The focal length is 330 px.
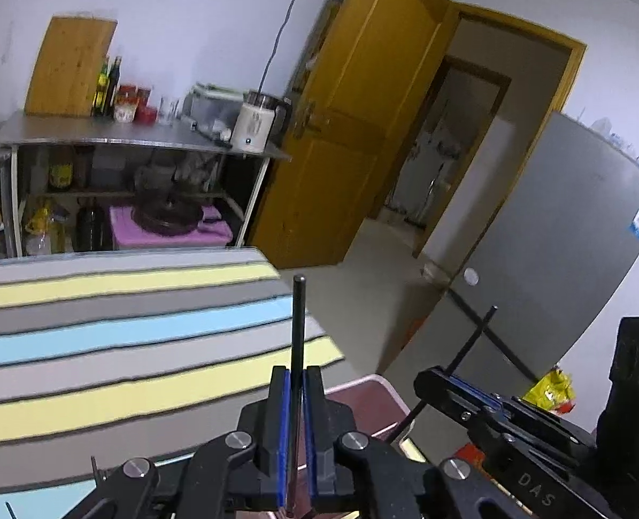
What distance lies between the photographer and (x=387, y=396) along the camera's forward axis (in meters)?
0.28

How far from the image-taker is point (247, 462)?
6.9 centimetres

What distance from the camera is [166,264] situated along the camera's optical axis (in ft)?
1.72

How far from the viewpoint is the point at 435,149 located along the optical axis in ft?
11.94

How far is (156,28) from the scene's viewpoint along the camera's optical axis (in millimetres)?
1038

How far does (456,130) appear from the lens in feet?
10.85

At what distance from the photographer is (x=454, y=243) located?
2.87 m

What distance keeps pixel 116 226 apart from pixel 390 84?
1510 millimetres

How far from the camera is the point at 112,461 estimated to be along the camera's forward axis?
0.23 m

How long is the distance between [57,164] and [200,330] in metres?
1.19

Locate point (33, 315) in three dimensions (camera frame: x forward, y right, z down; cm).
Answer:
(31.2, -38.3, 6.5)

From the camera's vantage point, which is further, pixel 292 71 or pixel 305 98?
pixel 292 71

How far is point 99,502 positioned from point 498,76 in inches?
131.34

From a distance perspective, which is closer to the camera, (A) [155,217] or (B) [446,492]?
(B) [446,492]

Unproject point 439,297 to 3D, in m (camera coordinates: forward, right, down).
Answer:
(2.620, 1.008, 0.307)

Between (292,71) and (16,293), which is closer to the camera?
(16,293)

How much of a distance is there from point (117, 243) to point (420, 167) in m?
3.39

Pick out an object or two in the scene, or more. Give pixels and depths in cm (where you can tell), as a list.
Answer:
- striped cloth (62, 345): 30.6 cm
- grey fridge (570, 247): 80.6 cm
- thin black chopstick (298, 323)
- yellow door (356, 119): 159.5 cm
